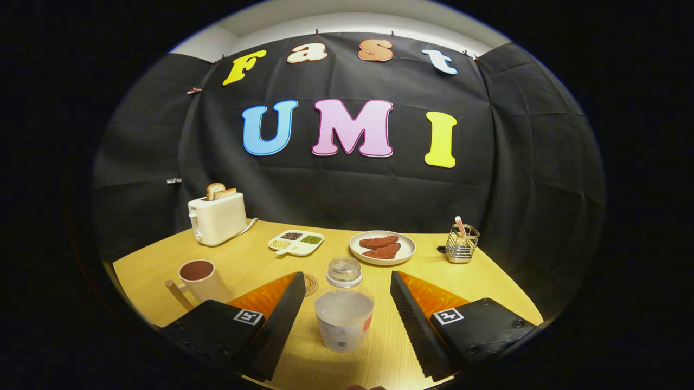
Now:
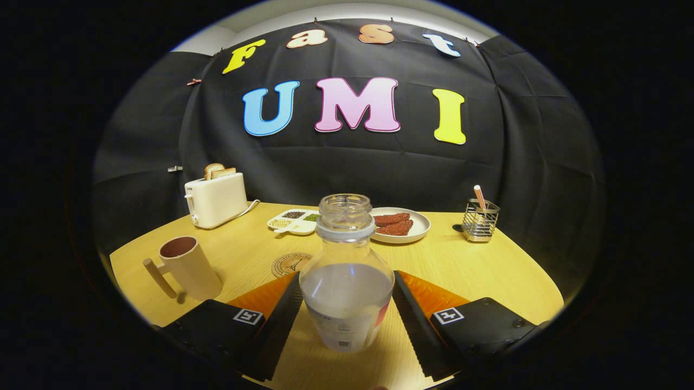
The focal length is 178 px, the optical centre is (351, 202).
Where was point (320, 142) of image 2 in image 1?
[316, 164]
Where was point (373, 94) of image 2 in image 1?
[368, 118]
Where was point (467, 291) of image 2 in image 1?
hidden
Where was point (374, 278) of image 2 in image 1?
[362, 302]
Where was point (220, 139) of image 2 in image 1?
[220, 155]
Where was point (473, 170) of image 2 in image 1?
[460, 192]
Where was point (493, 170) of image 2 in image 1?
[480, 191]
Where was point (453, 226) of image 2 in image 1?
[437, 248]
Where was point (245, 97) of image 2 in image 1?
[244, 114]
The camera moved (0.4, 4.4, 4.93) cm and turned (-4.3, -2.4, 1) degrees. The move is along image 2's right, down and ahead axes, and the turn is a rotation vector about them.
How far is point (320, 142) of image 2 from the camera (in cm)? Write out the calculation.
Match in image 1: (316, 164)
Lens distortion: too large to triangulate
Depth ≈ 67.1 cm
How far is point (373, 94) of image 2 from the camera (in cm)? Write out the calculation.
Match in image 1: (368, 118)
Lens distortion: too large to triangulate
Depth ≈ 59.8 cm
